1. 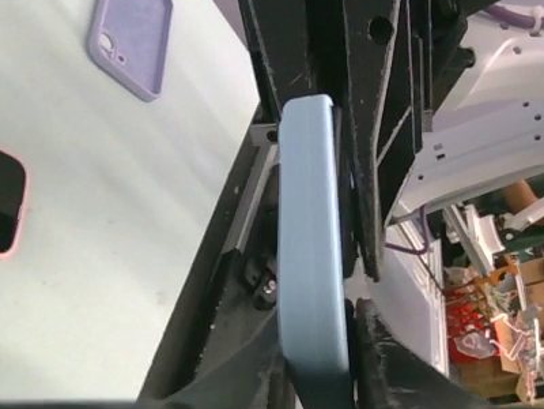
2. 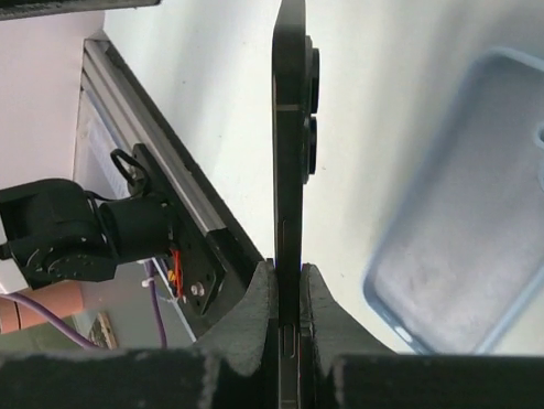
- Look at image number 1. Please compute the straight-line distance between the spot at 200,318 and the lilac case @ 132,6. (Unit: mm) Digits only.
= 308
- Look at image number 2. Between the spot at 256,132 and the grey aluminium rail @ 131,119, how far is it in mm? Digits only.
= 240
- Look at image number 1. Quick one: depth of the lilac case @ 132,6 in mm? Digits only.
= 545
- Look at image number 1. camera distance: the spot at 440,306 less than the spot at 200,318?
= no
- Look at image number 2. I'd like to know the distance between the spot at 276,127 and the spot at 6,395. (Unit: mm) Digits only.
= 80
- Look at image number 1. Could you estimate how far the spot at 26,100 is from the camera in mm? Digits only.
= 403
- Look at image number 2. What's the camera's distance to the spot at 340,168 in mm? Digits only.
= 266
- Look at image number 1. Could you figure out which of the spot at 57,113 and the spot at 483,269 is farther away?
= spot at 483,269
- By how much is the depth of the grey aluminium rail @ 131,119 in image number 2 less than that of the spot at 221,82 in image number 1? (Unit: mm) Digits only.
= 135
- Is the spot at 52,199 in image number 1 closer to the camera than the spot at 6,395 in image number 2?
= no
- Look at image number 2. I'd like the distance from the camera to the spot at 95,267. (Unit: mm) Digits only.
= 384
